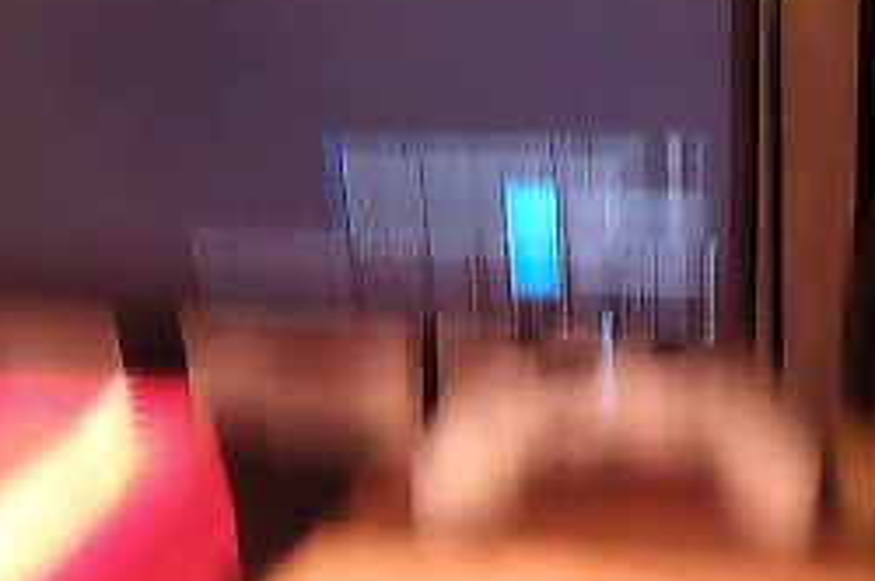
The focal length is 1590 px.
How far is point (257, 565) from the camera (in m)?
0.594
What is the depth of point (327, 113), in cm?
48.3
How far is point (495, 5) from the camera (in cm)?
45.4
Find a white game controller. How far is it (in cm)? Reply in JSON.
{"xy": [673, 418], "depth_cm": 60.5}
